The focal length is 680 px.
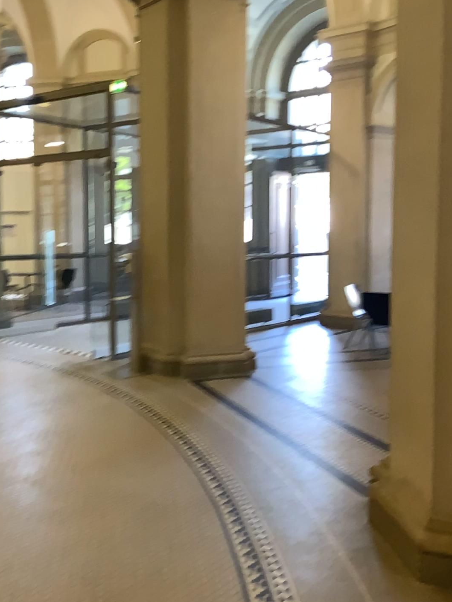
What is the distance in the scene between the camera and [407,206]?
10.4 feet

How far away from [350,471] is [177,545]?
1.42 meters

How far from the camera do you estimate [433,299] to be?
3.03m

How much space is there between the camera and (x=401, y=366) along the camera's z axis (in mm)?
3286

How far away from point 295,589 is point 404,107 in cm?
221

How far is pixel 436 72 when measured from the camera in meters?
2.91

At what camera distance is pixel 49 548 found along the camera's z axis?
132 inches

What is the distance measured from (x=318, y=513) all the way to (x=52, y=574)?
4.69ft

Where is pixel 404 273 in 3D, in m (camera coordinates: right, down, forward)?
(0.85, -0.13, 3.25)

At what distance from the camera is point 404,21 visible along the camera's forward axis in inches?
121

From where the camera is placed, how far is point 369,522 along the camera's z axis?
3.60m

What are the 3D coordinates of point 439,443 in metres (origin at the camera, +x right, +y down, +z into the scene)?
(0.95, 0.63, 3.05)

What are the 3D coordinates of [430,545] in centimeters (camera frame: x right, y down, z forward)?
(89, 107, 303)

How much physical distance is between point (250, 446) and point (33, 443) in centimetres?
154

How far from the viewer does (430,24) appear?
115 inches

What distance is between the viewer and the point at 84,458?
15.0ft
